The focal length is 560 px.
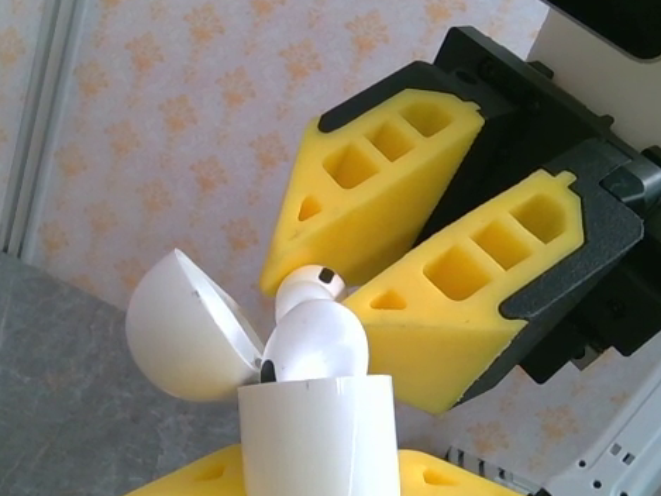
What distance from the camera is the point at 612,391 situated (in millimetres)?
703

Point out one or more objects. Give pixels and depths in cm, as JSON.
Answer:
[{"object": "lid", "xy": [189, 345], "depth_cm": 7.2}, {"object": "open charging case", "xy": [324, 472], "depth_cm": 6.3}]

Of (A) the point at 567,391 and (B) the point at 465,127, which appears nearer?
(B) the point at 465,127

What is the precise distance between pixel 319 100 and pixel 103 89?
314 millimetres

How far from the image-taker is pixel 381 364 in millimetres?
109

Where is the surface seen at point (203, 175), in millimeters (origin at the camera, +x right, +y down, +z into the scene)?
(-177, -101, 776)

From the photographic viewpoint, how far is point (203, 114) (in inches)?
29.98

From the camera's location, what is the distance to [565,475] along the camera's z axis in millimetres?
417

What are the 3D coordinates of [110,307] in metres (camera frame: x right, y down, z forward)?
(-0.310, 0.084, 0.769)

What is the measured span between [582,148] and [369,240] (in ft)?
0.17

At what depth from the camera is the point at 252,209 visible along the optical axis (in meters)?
0.77

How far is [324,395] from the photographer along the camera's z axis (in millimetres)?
65

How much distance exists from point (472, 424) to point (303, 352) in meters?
0.74

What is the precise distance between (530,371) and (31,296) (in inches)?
28.34

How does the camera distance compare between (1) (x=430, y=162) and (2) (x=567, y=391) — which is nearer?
(1) (x=430, y=162)

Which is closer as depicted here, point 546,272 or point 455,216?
point 546,272

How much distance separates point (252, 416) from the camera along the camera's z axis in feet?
0.22

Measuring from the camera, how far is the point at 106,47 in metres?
0.78
